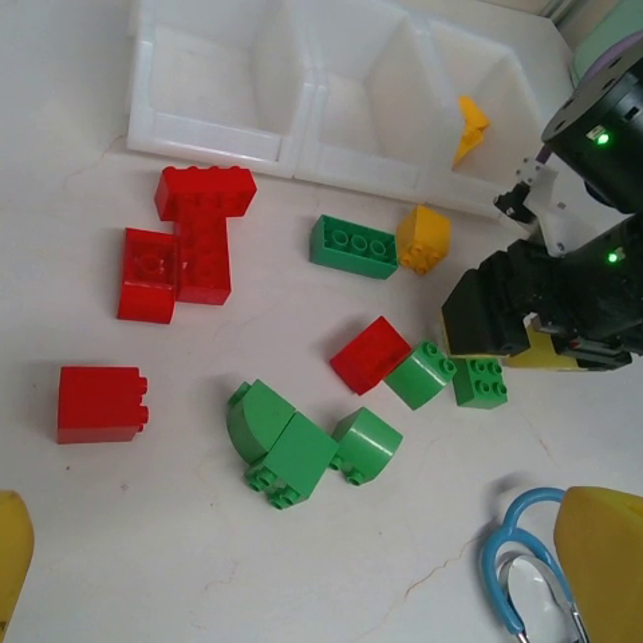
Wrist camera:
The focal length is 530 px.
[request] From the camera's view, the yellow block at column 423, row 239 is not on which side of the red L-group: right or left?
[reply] Left.
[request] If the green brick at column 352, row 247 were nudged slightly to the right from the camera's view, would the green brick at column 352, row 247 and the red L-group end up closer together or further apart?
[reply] Further apart.
